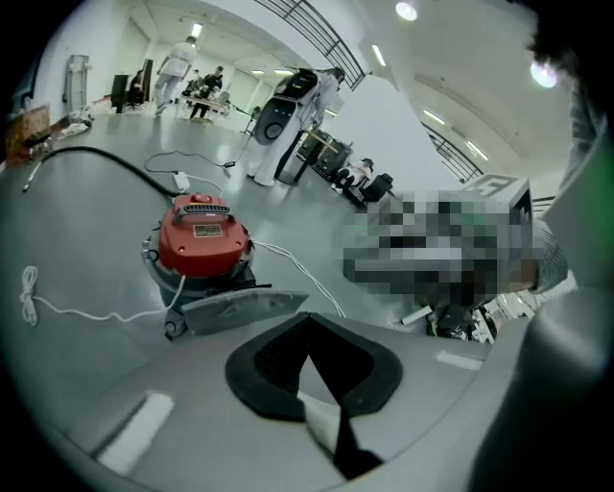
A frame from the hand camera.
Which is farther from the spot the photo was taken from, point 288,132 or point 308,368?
point 288,132
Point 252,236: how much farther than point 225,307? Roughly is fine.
28 inches
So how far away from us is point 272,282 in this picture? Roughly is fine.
32 inches
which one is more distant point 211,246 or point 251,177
point 251,177
